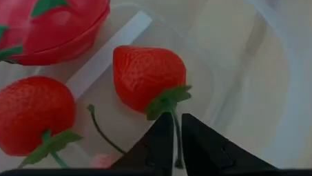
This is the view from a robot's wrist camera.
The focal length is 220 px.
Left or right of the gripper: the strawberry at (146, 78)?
From what I can see, left.

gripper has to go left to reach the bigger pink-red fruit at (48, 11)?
yes

